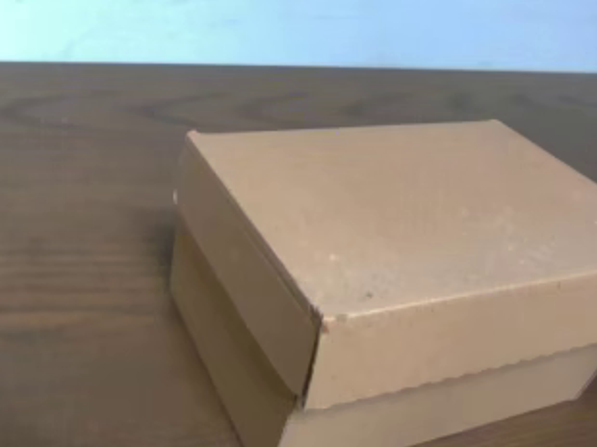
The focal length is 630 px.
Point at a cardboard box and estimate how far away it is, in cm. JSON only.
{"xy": [418, 276], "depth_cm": 22.6}
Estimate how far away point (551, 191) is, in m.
0.30
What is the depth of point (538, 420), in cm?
32.4
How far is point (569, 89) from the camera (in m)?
0.73
